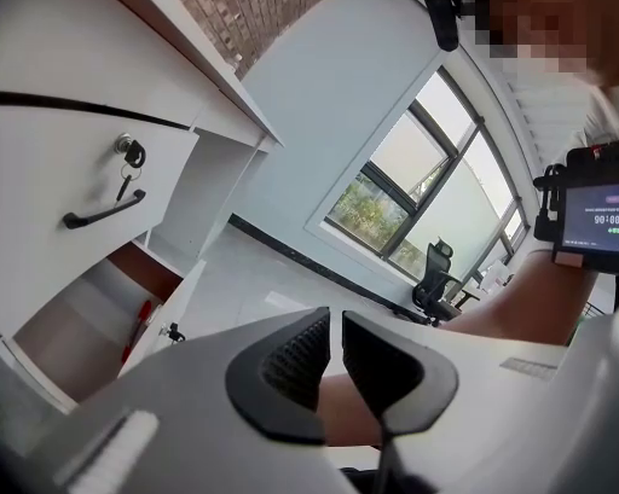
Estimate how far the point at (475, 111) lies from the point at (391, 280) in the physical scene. About 2.40 m, straight-line.
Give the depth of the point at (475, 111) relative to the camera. Roughly 1.32 m from the viewpoint.
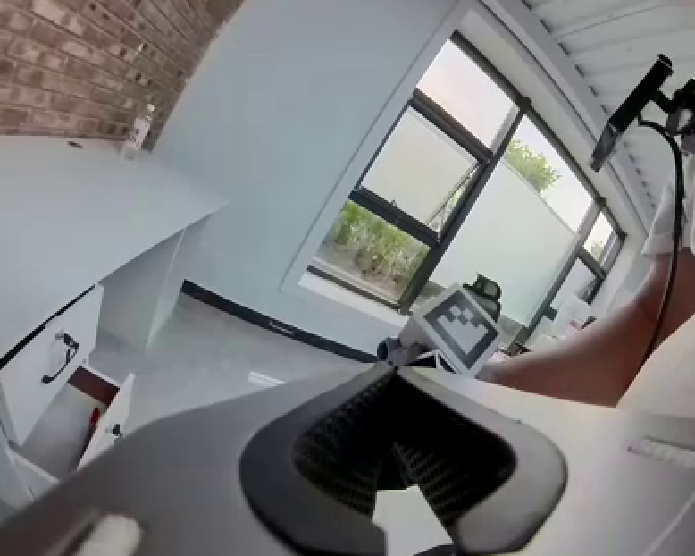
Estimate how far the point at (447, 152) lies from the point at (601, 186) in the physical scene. About 2.06 m, straight-line.
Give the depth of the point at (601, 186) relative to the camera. Roughly 2.12 m from the viewpoint.
